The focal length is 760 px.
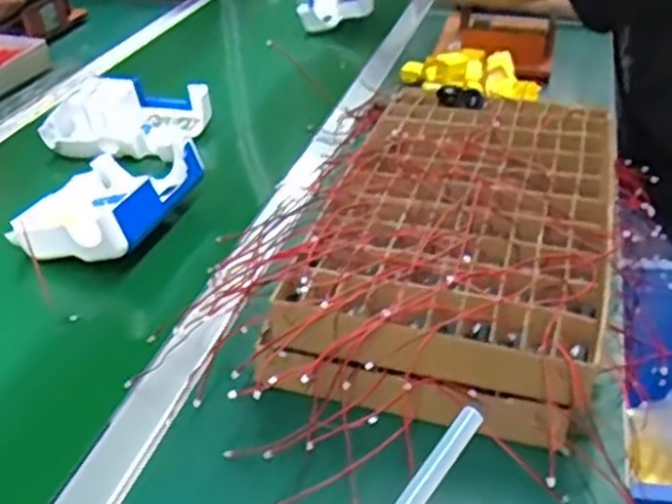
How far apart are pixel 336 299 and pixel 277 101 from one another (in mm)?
1365

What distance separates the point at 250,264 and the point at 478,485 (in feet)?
0.878

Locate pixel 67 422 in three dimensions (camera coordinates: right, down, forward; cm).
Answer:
(-39.9, 25.4, 116.0)

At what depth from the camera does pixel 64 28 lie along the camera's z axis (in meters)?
1.419

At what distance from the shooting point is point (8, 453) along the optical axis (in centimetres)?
111.5

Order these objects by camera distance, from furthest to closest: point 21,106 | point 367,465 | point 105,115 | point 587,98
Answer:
point 587,98, point 21,106, point 105,115, point 367,465

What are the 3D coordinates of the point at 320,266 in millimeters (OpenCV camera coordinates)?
(-12, 11, 616)

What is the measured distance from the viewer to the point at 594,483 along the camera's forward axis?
526 mm

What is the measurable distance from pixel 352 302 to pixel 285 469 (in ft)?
0.424

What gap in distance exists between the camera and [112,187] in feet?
2.939

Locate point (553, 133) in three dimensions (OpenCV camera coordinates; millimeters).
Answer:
(231, -126, 801)

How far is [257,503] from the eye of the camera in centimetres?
53.4

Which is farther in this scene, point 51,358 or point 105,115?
point 51,358

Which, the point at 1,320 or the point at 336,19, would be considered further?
the point at 336,19

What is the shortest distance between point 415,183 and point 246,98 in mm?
1225

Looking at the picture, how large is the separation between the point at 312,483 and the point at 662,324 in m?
0.762

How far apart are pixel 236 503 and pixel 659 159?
0.973 metres

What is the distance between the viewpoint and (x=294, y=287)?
0.598 meters

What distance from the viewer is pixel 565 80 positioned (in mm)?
1327

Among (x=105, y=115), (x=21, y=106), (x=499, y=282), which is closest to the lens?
(x=499, y=282)

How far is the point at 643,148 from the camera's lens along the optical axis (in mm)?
1270

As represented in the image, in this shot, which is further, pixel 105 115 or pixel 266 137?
pixel 266 137

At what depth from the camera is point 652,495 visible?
0.737 metres
